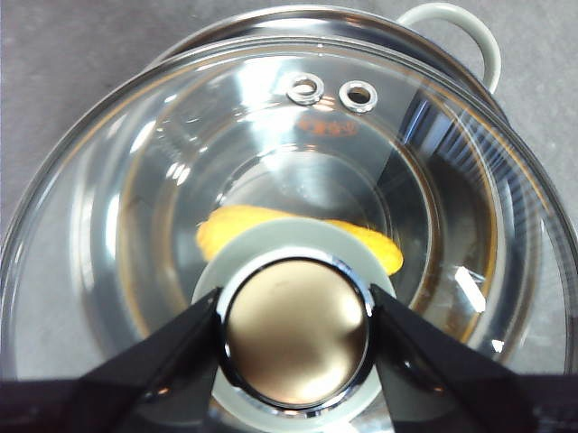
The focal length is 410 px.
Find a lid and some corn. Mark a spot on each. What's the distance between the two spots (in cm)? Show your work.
Lid: at (117, 265), depth: about 21.7 cm
Corn: at (228, 221), depth: about 26.8 cm
Offset in the image plane: about 5.4 cm
Depth offset = 26.8 - 21.7 = 5.1 cm
Straight-line distance = sqrt(offset in the image plane^2 + depth offset^2) = sqrt(5.4^2 + 5.1^2) = 7.4 cm
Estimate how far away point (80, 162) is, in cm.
18.3
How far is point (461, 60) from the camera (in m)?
0.365
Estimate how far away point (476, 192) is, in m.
0.234
